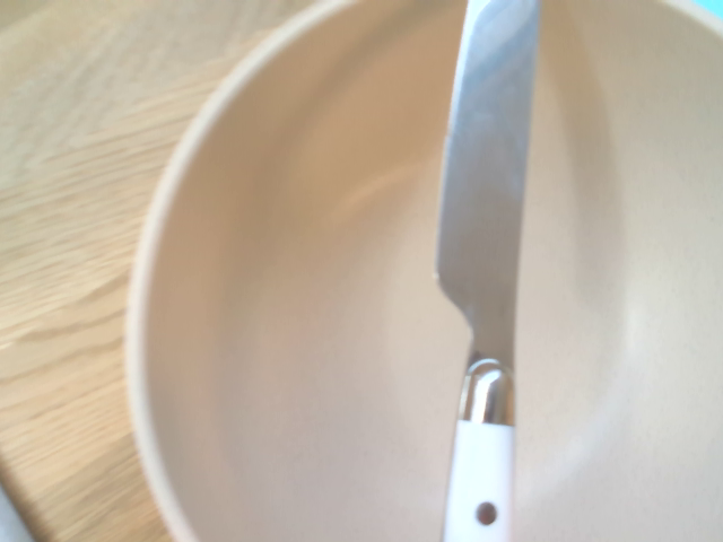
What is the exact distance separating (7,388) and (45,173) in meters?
0.071

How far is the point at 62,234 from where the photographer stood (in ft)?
0.751

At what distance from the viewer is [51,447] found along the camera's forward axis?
0.220 m

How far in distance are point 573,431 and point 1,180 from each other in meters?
0.204

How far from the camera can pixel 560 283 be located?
22.7 cm

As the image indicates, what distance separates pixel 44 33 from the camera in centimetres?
23.6

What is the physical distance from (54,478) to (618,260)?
0.634 feet

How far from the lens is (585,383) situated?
22.2cm

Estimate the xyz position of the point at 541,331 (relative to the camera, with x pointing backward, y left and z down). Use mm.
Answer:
(-224, -58, 22)

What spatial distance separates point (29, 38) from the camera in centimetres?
23.5

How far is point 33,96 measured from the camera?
23.3 cm

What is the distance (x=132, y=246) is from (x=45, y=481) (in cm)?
7.9

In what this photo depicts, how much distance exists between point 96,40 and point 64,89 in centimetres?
2.0

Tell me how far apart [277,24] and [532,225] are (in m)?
0.114

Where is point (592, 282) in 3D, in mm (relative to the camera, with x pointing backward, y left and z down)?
(-226, -75, 6)

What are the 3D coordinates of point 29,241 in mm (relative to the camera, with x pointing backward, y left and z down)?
(-228, 110, -8)

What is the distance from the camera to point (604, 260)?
0.224 meters

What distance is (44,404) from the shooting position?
0.222m
